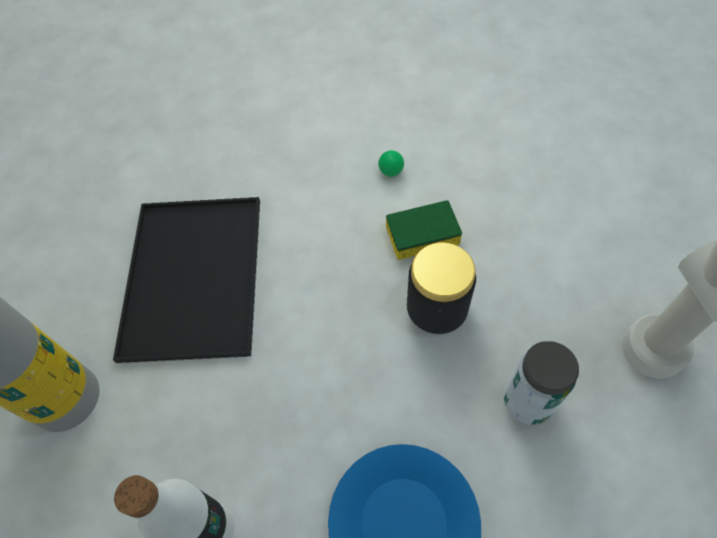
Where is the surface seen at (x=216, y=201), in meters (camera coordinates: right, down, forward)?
(-0.214, -0.102, 0.896)

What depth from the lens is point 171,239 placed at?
87.3 centimetres

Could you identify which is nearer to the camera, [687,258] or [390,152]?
[687,258]

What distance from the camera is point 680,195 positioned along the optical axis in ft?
2.88

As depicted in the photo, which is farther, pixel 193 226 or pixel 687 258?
pixel 193 226

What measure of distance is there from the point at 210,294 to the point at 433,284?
0.32 m

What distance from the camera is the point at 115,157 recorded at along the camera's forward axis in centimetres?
96.3

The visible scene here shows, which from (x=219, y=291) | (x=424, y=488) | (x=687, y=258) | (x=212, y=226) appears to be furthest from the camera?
(x=212, y=226)

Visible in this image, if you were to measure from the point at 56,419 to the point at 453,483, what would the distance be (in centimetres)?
47.2

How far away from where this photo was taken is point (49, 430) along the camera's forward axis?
73.5 centimetres

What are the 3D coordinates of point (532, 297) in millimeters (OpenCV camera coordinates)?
(236, 38, 804)

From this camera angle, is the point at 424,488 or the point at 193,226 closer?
the point at 424,488

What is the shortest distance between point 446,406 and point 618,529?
0.747 ft

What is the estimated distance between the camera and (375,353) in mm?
773

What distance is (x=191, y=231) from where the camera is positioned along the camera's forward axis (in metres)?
0.88

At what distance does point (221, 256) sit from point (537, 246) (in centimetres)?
45.1

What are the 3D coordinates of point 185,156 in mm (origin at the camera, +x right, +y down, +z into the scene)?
(-278, -181, 957)

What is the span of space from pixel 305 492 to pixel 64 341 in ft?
1.27

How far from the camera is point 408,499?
2.224 feet

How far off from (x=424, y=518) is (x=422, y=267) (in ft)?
0.94

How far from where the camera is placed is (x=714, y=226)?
848mm

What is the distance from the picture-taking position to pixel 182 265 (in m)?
0.85

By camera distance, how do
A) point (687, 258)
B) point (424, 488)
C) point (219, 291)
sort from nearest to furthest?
point (687, 258)
point (424, 488)
point (219, 291)
